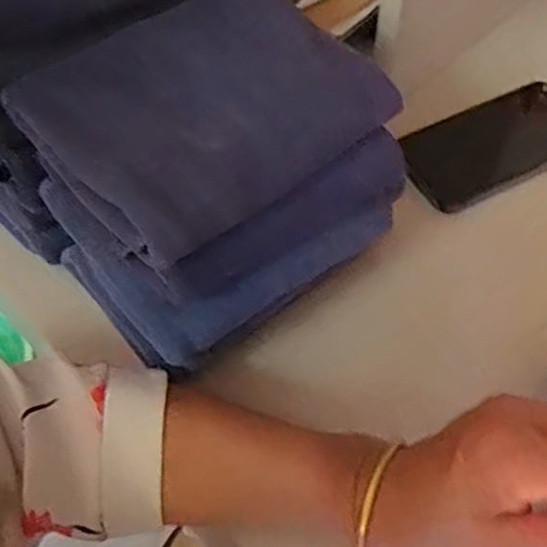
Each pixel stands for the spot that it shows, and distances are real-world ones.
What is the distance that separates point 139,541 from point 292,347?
2.411 ft

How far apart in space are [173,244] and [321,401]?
17.9cm

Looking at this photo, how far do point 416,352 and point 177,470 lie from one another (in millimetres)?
208

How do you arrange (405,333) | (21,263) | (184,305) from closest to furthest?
1. (184,305)
2. (405,333)
3. (21,263)

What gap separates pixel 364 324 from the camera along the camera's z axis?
430 millimetres

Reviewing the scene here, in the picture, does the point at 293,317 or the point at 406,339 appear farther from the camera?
the point at 406,339

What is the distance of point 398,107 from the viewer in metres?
0.339

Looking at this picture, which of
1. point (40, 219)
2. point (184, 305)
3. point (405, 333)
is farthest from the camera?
point (405, 333)

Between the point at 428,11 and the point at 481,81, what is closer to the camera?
the point at 428,11

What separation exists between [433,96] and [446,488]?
0.370 meters

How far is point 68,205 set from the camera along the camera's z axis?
0.343 m

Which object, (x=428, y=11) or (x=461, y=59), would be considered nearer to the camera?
(x=428, y=11)

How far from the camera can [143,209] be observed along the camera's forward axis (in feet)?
0.927

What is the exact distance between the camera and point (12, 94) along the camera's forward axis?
0.311 metres

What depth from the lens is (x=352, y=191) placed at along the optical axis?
33.9 cm

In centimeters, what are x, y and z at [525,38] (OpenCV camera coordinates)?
(22.2, -20.7, 57.0)

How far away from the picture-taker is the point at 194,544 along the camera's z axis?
1.016 meters

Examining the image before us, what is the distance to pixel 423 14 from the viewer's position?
0.474 metres

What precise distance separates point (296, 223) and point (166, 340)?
0.291 feet

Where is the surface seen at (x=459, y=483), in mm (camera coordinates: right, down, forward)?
(73, 83, 258)

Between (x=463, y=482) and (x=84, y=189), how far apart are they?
0.669ft

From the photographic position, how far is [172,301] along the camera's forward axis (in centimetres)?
30.3

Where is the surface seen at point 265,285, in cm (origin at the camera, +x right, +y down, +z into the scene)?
(-0.4, 0.6, 33.0)
